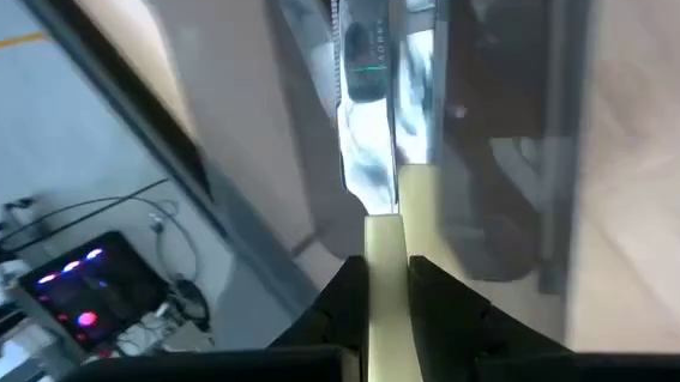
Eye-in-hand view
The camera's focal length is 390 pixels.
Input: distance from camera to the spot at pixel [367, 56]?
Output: 3.9 inches
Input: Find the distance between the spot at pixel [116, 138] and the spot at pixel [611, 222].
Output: 74.8 inches
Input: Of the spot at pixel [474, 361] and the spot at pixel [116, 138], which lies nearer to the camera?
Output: the spot at pixel [474, 361]
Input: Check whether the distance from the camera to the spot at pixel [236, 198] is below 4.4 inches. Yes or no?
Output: no
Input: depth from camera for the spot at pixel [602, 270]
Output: 6.4 inches
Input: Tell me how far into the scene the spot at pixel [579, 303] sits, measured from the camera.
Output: 6.9 inches
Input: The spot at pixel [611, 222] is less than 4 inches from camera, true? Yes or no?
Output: no
